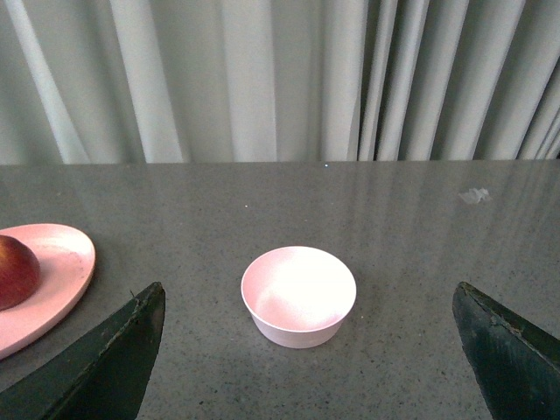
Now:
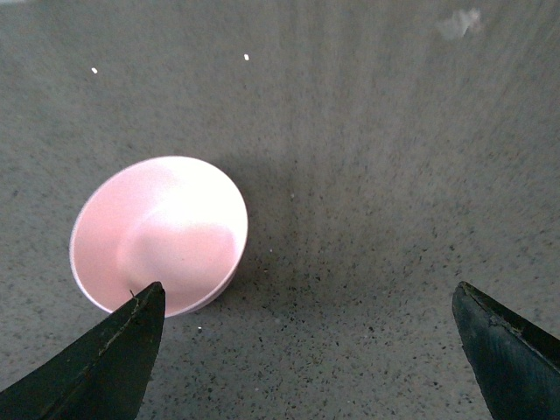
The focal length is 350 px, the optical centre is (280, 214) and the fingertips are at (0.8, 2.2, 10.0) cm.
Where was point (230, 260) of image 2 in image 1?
[339, 315]
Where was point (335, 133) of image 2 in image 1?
[399, 251]
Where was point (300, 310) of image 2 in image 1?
[388, 355]
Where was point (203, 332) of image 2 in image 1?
[318, 363]
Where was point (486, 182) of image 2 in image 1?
[512, 288]
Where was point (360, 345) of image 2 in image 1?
[436, 382]
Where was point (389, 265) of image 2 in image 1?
[450, 333]
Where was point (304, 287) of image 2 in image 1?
[390, 341]
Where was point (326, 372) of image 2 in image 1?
[414, 398]
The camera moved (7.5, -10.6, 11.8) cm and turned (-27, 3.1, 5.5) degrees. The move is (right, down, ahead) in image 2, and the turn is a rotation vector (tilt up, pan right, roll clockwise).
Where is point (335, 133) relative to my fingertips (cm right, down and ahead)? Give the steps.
Match in image 1: (399, 251)
Lens distortion: small
Without the rotation = (399, 251) rotated by (27, -3.1, -5.5) degrees = (381, 69)
Shift in y = 69 - 133 = -64 px
Pixels from centre = 69 - 214 = -145 px
Depth = (focal length * move down - pixels from centre * move ahead) / shift = (350 * (-10.6) - (-145) * 11.8) / (-64) = (-3710 - (-1711)) / (-64) = -1999 / (-64) = 31.2 cm
Right of the camera = (x - centre x) * depth / focal length = (335 - 280) * 31.2 / 350 = 4.9 cm
Down from the camera = (y - centre y) * depth / focal length = (133 - 214) * 31.2 / 350 = -7.2 cm
From the fingertips = (right, down, depth) - fingertips = (4.9, -7.2, 31.2) - (0.8, 2.2, 10.0) = (4.1, -9.4, 21.2) cm
Between the fingers? no
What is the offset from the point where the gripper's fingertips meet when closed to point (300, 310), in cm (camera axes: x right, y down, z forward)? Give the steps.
Match in image 1: (388, 355)
Lens distortion: small
Without the rotation = (388, 355) rotated by (27, -3.1, -5.5) degrees = (366, 173)
Shift in y = 173 - 310 = -137 px
Pixels from centre = 173 - 214 = -41 px
Depth = (focal length * move down - pixels from centre * move ahead) / shift = (350 * (-10.6) - (-41) * 11.8) / (-137) = (-3710 - (-483.8)) / (-137) = -3226.2 / (-137) = 23.5 cm
Right of the camera = (x - centre x) * depth / focal length = (300 - 280) * 23.5 / 350 = 1.3 cm
Down from the camera = (y - centre y) * depth / focal length = (310 - 214) * 23.5 / 350 = 6.4 cm
From the fingertips = (right, down, depth) - fingertips = (1.3, 6.4, 23.5) - (0.8, 2.2, 10.0) = (0.5, 4.2, 13.5) cm
Between the fingers? no
